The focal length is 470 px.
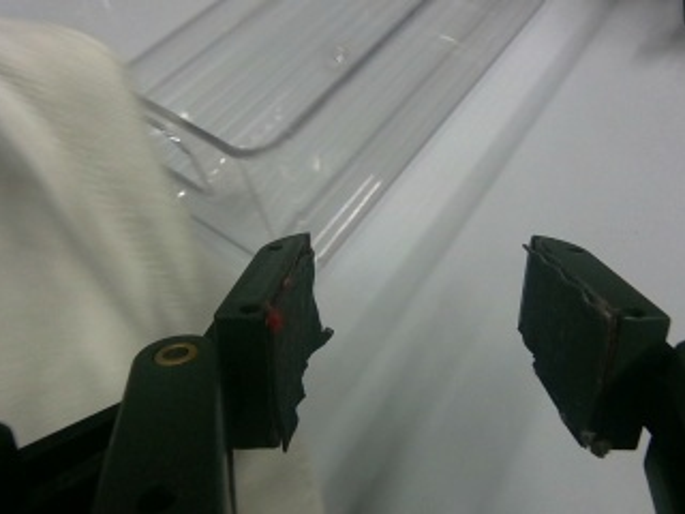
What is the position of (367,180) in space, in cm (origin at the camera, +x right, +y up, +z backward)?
(1.2, 3.7, -22.5)

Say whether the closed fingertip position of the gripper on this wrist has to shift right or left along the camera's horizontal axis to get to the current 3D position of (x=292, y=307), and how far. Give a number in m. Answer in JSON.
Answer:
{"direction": "left", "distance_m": 0.027}

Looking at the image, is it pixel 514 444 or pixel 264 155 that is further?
pixel 264 155

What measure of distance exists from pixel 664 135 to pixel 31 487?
274 mm

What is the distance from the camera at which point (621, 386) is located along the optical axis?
0.071m

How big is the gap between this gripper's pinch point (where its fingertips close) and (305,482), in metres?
0.067

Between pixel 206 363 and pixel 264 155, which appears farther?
pixel 264 155

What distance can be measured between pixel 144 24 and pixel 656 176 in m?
0.314

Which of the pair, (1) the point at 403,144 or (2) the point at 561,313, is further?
(1) the point at 403,144

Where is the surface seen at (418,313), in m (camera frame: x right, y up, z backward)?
(0.031, -0.023, -0.187)

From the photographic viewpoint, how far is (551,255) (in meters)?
0.089

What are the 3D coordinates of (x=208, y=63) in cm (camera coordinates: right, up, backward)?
(-7.9, 11.5, -28.1)

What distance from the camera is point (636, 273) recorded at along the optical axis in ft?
0.608

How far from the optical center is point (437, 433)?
0.536 ft

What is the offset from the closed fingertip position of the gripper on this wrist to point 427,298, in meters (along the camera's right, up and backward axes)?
(0.017, -0.010, -0.077)

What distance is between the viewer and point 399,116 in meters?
0.245

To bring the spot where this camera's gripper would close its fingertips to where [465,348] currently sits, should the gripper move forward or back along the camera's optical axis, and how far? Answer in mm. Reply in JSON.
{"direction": "forward", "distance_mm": 65}

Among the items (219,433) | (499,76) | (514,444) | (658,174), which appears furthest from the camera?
(499,76)

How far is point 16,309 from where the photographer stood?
7.41 inches

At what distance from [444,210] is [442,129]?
0.173 ft

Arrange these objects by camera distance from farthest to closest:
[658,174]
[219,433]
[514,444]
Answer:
[658,174], [514,444], [219,433]

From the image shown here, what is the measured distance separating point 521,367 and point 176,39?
276 mm

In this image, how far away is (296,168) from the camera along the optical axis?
0.233 meters

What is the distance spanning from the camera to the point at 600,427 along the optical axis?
7.3 centimetres

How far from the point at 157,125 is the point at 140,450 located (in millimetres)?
237

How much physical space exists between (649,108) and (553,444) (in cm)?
18.6

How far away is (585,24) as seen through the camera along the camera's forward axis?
0.275 meters
